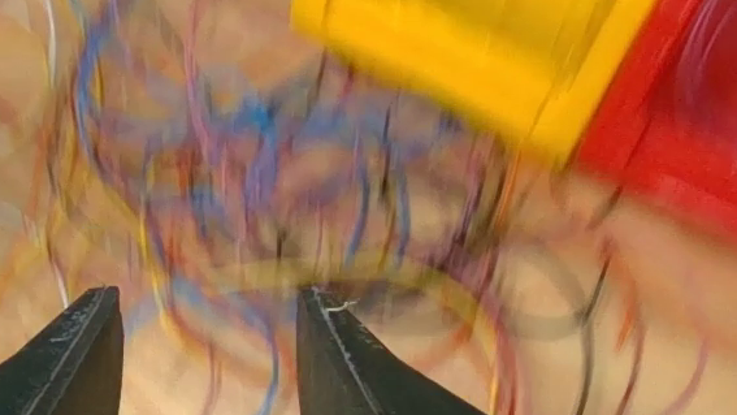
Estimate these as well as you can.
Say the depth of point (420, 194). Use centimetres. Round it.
34
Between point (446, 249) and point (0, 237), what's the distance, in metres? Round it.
0.20
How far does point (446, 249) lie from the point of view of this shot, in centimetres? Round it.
33
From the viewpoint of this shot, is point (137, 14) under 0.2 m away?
No.
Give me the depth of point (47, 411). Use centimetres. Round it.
9
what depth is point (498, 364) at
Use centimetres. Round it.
32
